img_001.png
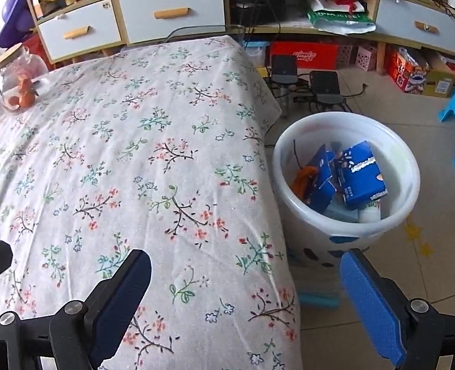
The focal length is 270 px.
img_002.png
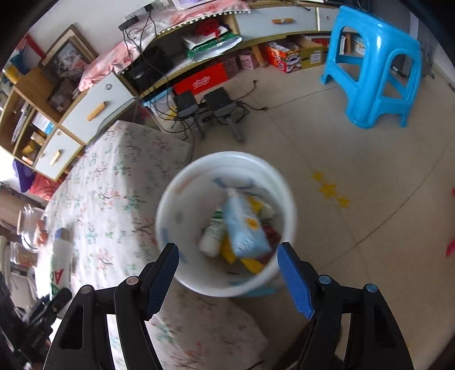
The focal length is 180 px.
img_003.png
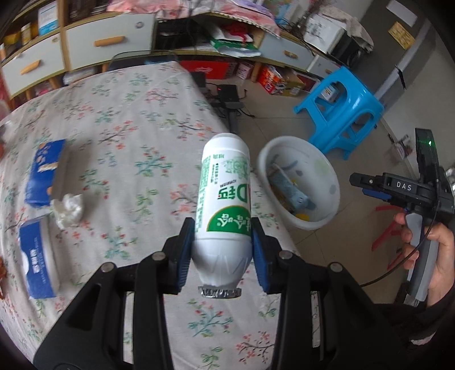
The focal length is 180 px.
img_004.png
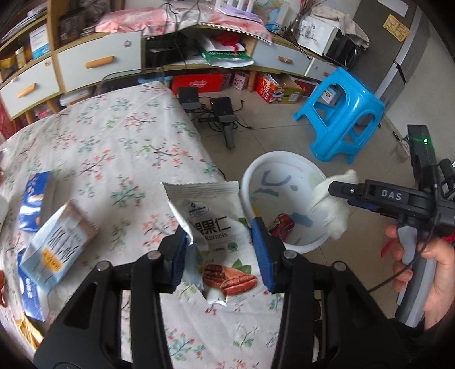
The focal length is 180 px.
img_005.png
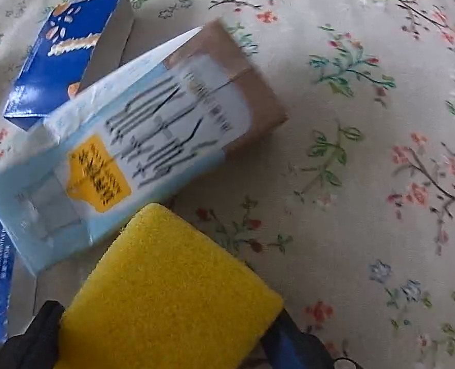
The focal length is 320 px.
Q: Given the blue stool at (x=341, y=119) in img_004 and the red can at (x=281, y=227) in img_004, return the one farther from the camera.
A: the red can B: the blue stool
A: B
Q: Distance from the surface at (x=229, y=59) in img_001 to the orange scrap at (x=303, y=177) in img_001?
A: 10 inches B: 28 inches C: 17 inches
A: A
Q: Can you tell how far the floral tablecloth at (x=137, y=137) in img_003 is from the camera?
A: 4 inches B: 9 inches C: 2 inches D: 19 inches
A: B
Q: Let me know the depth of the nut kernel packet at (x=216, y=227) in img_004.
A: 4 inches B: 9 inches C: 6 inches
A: A
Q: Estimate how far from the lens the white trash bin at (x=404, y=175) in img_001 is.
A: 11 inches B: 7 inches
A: A
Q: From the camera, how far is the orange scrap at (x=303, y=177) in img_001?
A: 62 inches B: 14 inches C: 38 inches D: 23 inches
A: B
